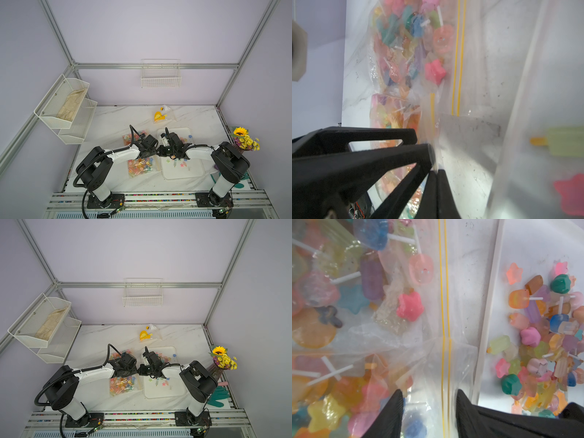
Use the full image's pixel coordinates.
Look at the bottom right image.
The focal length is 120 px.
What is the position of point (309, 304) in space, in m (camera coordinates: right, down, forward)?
(-0.087, -0.015, 0.078)

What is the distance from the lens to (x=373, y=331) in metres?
0.098

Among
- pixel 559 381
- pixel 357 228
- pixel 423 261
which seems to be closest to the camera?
pixel 357 228

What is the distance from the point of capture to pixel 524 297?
0.481 ft

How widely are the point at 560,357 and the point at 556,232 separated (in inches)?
6.02

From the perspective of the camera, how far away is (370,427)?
0.195 ft

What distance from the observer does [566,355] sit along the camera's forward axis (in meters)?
0.174

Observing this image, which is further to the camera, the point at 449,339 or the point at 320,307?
the point at 449,339

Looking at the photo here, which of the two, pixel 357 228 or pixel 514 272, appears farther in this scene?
pixel 514 272

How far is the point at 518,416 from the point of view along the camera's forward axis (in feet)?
0.293

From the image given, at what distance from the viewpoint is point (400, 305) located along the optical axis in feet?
0.315

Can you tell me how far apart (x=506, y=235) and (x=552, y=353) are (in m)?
0.143

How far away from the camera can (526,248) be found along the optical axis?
0.498 feet

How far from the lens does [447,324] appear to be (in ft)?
0.405

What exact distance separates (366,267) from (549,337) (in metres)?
0.210

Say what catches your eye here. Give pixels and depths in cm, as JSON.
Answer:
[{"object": "yellow zip strip", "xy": [443, 370], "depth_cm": 12.7}]

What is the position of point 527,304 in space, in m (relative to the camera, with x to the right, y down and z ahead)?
(0.103, -0.026, 0.149)
